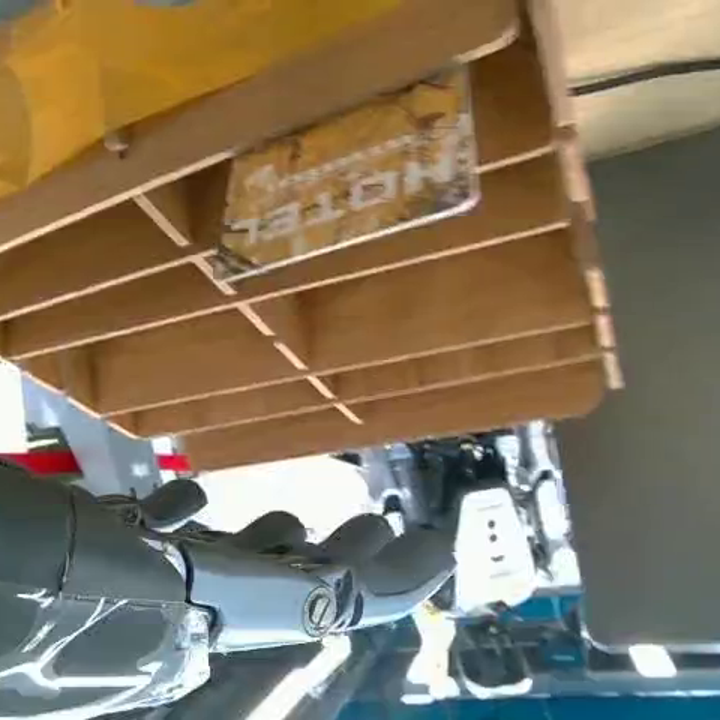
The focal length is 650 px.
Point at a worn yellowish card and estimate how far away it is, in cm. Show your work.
Location: (350, 174)
Edges: (224, 210), (473, 135)
Size in pixels = sqrt((473 - 224)**2 + (210 - 135)**2) = 260 px
True size ~ 5.4 cm
Distance = focal length * true size / size in pixels = 650 * 5.4 / 260 = 13.5 cm
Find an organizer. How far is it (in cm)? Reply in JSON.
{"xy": [305, 315], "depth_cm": 24.8}
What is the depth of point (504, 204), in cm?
17.4
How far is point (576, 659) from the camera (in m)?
3.94
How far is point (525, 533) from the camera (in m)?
2.01
